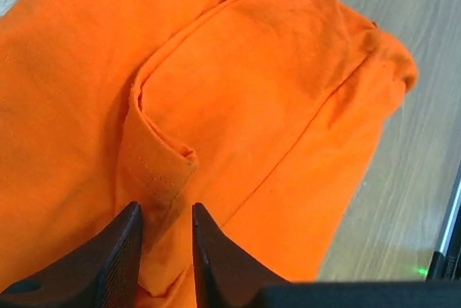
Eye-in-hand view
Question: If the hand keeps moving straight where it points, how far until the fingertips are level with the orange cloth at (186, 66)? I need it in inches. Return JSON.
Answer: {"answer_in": 2.3}

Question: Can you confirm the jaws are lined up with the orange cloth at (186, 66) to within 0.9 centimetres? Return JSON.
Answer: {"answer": false}

